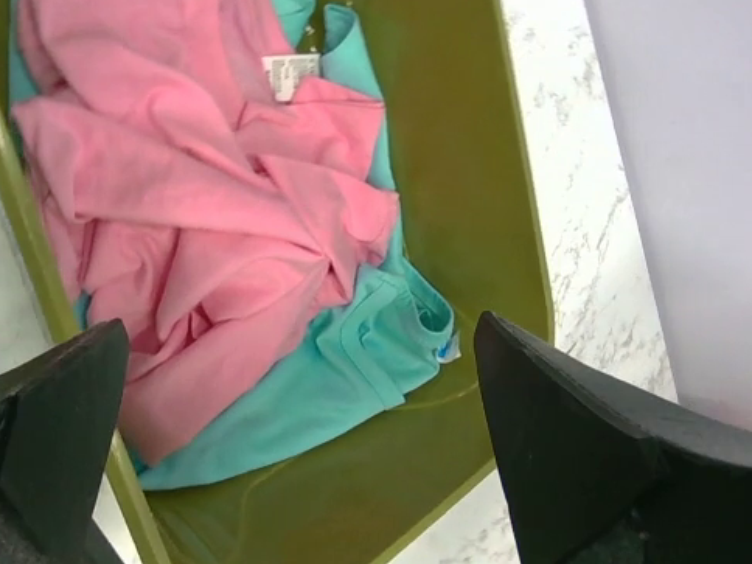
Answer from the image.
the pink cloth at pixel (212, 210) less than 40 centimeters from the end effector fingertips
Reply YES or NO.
YES
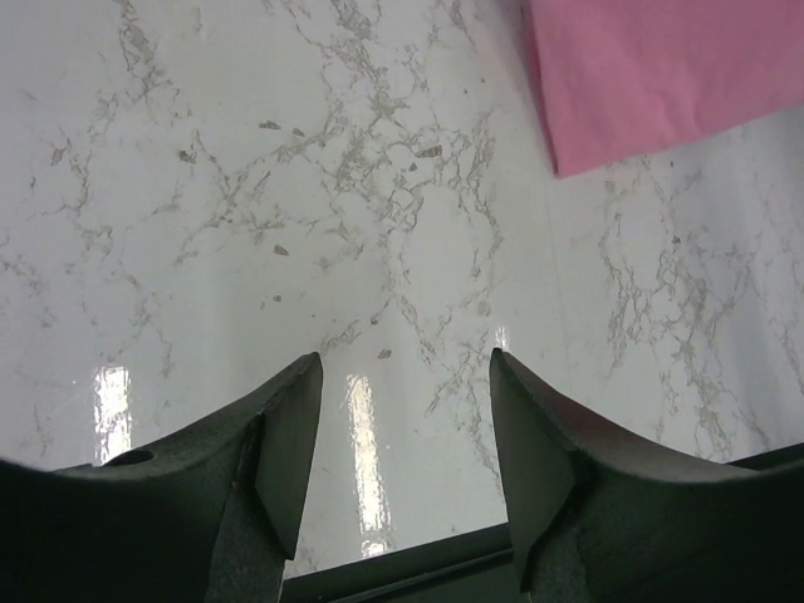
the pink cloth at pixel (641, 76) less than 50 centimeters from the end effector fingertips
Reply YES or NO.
YES
